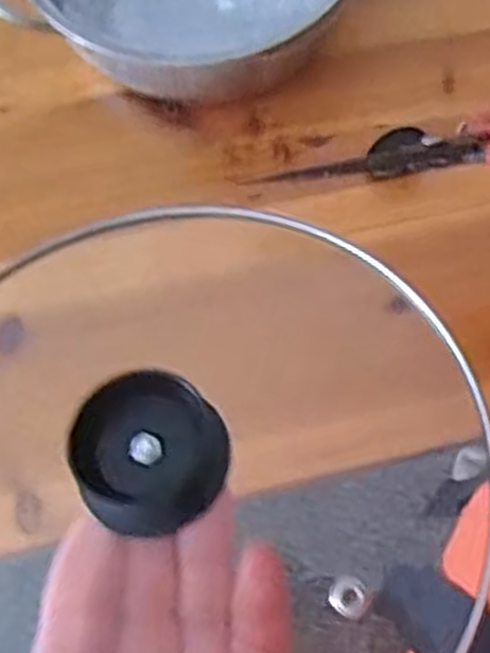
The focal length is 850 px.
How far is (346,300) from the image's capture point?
49.0cm

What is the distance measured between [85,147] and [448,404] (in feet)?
0.893

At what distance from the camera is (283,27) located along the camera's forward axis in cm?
55.0

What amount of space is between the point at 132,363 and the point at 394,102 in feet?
0.767

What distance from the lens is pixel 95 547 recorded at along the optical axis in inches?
9.94

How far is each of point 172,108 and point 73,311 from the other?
144mm

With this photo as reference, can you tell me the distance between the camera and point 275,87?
20.91 inches

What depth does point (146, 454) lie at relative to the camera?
25.0cm

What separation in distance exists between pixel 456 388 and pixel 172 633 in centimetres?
26.5

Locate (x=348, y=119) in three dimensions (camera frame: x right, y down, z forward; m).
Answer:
(0.066, -0.133, 0.533)

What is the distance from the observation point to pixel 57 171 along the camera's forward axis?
53.4 centimetres

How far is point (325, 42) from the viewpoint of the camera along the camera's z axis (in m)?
0.536

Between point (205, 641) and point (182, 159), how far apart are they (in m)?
0.336

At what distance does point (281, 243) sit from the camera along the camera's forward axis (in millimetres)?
496

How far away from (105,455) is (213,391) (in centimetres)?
24.2

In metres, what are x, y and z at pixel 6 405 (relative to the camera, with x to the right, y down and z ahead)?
(-0.130, 0.043, 0.487)

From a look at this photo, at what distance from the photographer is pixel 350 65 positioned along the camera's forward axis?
1.780ft

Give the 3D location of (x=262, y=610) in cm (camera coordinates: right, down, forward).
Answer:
(0.6, 8.3, 25.4)
